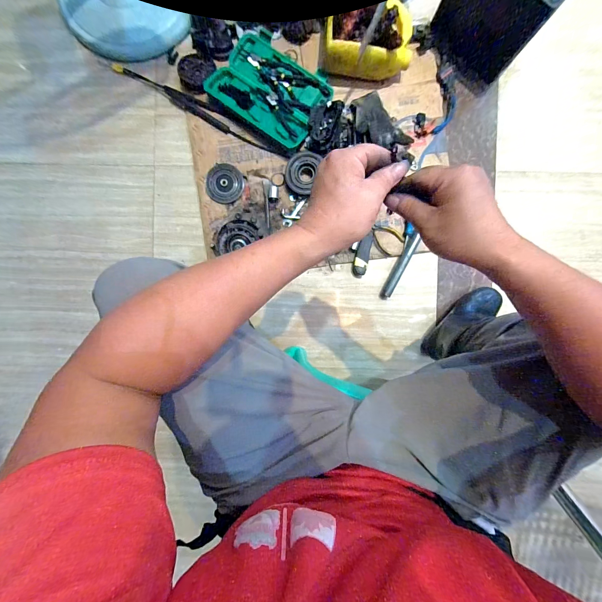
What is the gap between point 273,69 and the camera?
0.74 metres

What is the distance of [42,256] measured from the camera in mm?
818

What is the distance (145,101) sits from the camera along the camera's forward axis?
0.80m

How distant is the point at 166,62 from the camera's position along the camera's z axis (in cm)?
78.7

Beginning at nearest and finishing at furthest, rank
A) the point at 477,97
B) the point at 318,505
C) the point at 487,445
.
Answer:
the point at 318,505 < the point at 487,445 < the point at 477,97

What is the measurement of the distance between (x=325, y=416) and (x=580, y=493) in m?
0.59

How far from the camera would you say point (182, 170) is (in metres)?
0.79

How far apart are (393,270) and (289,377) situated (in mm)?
497

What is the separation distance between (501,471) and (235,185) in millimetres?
813

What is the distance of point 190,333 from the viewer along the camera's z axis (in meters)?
0.23

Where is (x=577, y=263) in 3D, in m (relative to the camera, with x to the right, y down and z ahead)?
(0.794, -0.107, 0.792)

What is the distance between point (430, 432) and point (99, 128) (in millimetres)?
1127

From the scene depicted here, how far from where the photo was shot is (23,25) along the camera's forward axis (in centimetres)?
84.2

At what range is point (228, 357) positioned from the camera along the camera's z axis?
0.34 m

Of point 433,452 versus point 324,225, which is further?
point 433,452

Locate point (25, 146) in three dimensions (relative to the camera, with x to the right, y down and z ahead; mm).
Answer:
(-817, -459, 818)

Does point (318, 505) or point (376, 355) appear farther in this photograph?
point (376, 355)

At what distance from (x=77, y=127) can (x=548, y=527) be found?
1.82 m

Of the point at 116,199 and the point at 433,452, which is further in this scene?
the point at 116,199

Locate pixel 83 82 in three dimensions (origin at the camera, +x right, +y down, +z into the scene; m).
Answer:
(-0.649, -0.654, 0.824)

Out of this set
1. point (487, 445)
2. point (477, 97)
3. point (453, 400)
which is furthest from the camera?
point (477, 97)

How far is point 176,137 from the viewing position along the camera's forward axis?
78.4 cm

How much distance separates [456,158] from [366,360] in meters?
0.61
